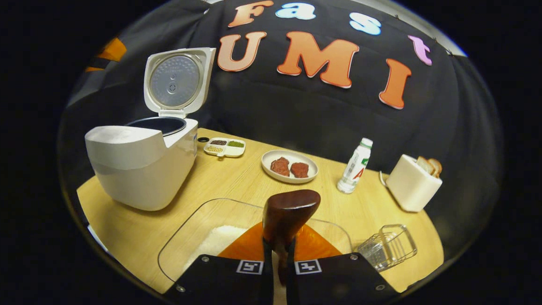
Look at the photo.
Distance of the spot at pixel 367,67 from the lens? Measure in inches. Round it. 21
The spot at pixel 315,74 and the spot at pixel 329,197: which of them is farther from the lens? spot at pixel 315,74
is the spot at pixel 386,148 behind the spot at pixel 335,206 depth-wise
Yes or no? Yes.
Is the spot at pixel 336,179 farther from the camera than the spot at pixel 274,192, or is it the other way around? spot at pixel 336,179
